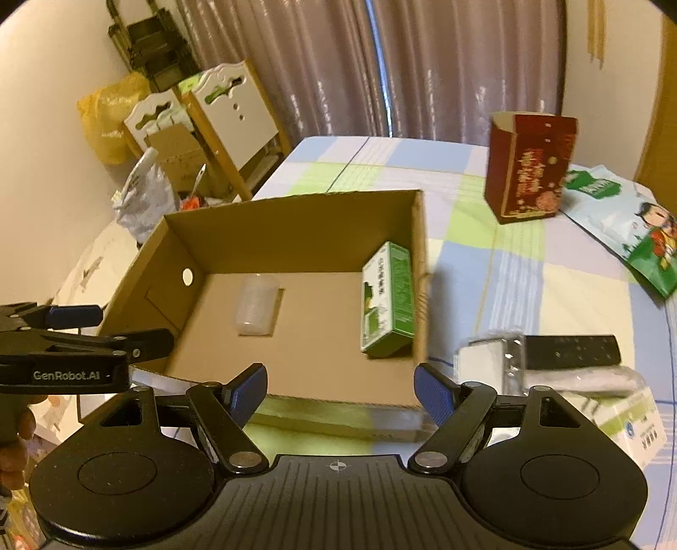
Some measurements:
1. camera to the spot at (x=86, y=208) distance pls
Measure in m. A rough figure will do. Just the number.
1.16
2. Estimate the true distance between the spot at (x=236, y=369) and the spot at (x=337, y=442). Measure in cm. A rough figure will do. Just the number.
15
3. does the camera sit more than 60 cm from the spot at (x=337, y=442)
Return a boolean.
False
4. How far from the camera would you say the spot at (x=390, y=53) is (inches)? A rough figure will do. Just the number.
42
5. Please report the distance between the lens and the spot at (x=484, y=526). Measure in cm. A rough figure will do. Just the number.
4
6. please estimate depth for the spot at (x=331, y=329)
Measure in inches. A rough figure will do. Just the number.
14
